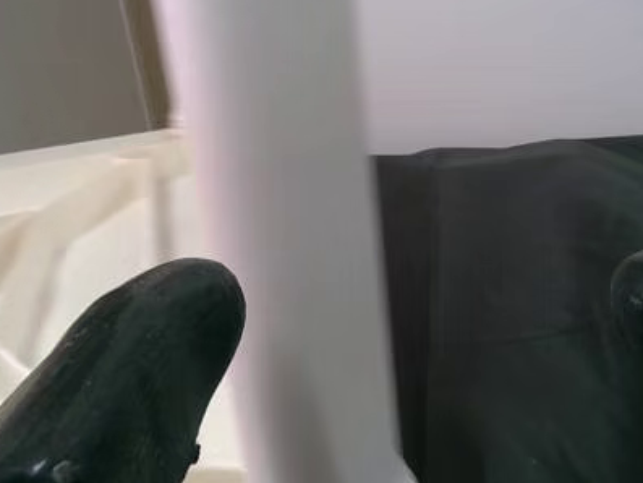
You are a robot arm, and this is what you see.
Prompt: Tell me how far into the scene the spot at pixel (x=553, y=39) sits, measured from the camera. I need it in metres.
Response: Roughly 0.446m

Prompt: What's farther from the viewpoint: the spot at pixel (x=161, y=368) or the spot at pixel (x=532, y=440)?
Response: The spot at pixel (x=532, y=440)

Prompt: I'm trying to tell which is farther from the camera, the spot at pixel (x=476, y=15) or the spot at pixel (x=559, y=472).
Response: The spot at pixel (x=476, y=15)

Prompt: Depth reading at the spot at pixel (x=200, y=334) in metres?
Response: Roughly 0.086m

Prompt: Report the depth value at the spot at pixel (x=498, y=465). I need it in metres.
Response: Roughly 0.211m

